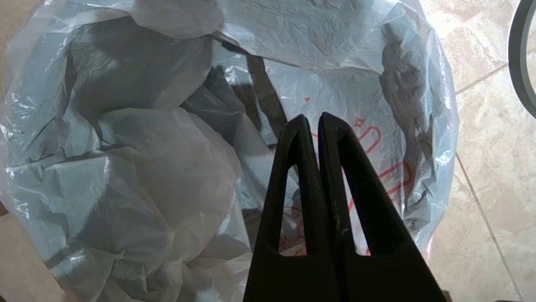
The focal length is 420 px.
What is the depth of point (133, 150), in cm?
30.9
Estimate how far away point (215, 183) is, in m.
0.336
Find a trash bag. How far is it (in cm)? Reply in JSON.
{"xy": [232, 26], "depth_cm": 27.6}
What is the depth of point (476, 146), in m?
0.543
